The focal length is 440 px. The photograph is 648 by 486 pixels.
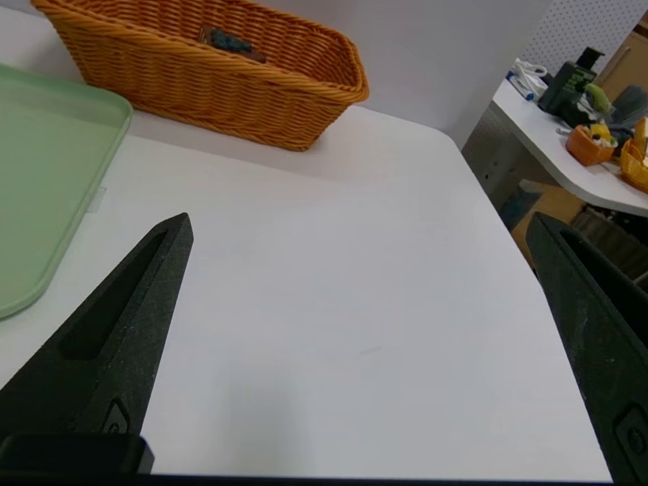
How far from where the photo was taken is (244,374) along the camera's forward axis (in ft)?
0.83

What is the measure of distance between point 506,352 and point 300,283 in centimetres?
16.9

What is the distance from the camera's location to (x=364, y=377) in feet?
0.91

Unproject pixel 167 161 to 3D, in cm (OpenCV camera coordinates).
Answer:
(-13.6, -7.1, 37.8)

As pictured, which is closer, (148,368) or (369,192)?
(148,368)

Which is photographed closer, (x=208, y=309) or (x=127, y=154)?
(x=208, y=309)

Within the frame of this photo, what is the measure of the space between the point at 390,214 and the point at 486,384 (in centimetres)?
18.5

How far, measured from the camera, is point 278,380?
25.7 cm

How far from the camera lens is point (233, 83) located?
389 mm

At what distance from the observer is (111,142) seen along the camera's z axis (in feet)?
1.21

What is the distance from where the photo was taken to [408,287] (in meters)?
0.36

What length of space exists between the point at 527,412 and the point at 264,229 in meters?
0.23

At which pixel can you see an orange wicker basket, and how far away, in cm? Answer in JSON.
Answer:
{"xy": [235, 100], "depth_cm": 40.9}

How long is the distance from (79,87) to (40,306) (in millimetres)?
245

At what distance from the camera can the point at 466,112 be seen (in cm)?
63.9

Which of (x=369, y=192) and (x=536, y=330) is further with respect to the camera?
(x=369, y=192)

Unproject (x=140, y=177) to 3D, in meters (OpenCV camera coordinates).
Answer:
(-0.148, -0.053, 0.351)

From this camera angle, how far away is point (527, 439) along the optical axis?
0.929 ft
